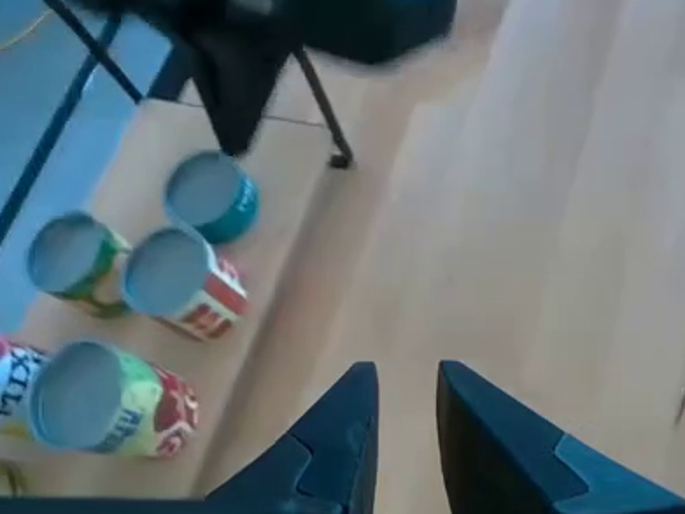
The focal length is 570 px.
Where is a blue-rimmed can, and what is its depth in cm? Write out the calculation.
Pixel: (211, 186)
Opposite edges: (174, 170), (253, 221)
Size in the image = sqrt((253 - 174)^2 + (221 - 170)^2) = 94 px
Actual size ≈ 7.2 cm
Distance from the camera = focal length * actual size / size in the image = 570 * 7.2 / 94 = 43.7 cm
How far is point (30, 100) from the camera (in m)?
2.026
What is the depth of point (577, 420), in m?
0.365
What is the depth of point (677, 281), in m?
0.379
